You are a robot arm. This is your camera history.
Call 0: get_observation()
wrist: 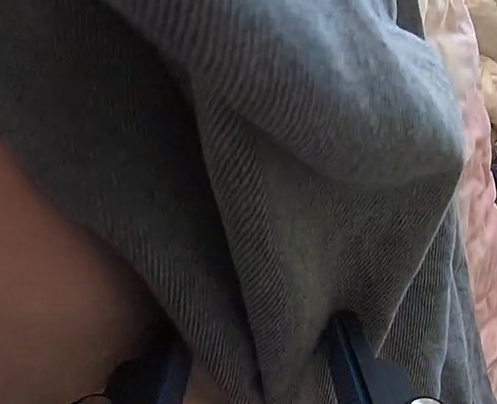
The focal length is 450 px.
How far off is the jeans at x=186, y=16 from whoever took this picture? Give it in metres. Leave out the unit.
0.07
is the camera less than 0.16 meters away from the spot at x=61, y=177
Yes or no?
Yes
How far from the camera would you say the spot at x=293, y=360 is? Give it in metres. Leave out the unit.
0.10
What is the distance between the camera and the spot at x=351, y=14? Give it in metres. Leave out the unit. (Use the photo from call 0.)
0.08
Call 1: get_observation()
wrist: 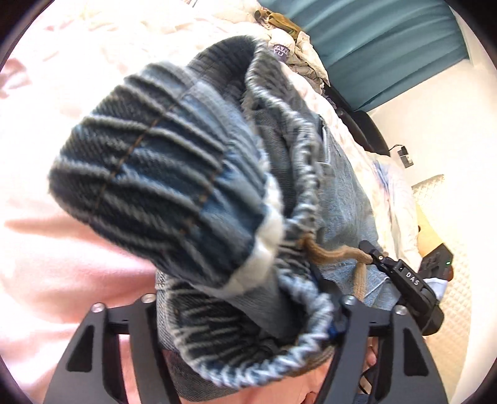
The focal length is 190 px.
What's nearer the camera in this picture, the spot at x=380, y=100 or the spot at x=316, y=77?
spot at x=316, y=77
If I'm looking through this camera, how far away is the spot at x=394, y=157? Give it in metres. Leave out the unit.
1.17
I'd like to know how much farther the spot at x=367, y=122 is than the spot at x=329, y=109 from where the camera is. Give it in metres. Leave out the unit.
0.85
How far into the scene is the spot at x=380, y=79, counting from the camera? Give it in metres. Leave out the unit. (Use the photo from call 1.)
1.08
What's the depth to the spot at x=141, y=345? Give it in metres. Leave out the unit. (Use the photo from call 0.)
0.09
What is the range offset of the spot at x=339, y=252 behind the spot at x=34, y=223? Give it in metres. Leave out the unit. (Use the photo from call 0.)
0.02
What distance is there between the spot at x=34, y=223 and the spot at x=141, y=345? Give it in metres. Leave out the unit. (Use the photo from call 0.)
0.04
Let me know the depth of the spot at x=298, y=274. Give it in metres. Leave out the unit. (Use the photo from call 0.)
0.09
